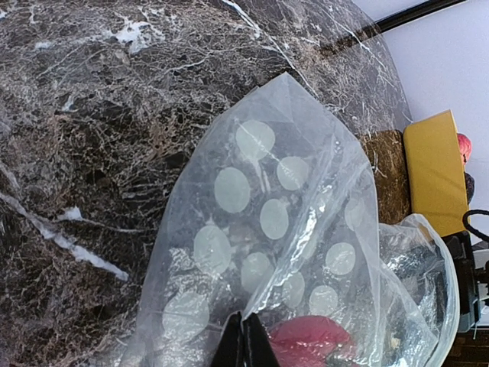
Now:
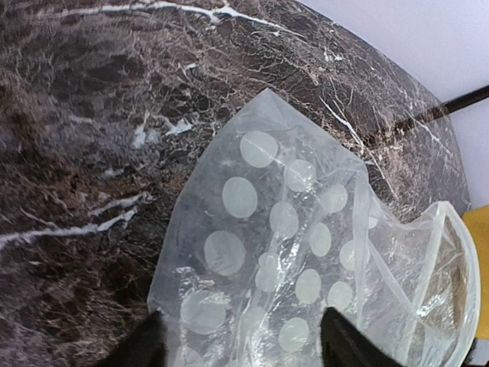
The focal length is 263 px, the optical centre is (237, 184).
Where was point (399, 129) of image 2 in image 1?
[313, 24]
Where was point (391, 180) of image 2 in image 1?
[305, 73]
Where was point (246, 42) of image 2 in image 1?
out of view
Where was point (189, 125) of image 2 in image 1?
[4, 14]
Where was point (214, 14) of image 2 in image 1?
out of view
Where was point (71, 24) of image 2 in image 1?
out of view
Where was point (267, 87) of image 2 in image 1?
out of view
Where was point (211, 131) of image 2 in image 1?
[29, 14]
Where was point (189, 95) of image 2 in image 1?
out of view
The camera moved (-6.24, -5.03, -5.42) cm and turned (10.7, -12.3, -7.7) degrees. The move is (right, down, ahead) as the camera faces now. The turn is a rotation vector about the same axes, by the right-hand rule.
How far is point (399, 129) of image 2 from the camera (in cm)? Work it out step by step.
Same point in image 1: (313, 24)
Lens distortion: too large to triangulate
Estimated depth ≈ 34.6 cm
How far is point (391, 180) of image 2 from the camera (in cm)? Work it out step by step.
Same point in image 1: (305, 73)
Lens distortion: too large to triangulate
Estimated depth ≈ 29.7 cm
